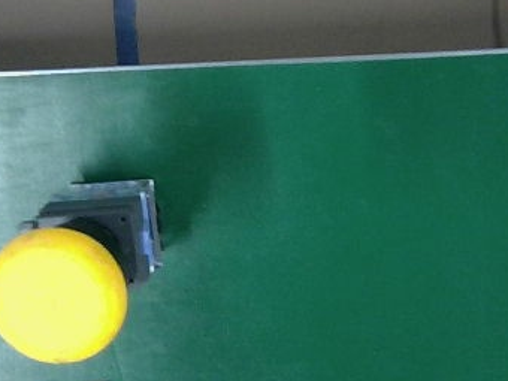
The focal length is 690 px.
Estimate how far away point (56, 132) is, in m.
0.251
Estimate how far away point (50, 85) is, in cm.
25.0
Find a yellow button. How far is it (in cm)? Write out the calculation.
Position in the image: (54, 289)
Opposite edges: (56, 229), (56, 362)
Size in the image = 362 − 229 = 133 px
Actual size ≈ 4.0 cm
Distance = focal length × actual size / size in the image = 690 × 4.0 / 133 = 20.8 cm
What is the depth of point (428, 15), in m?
0.317
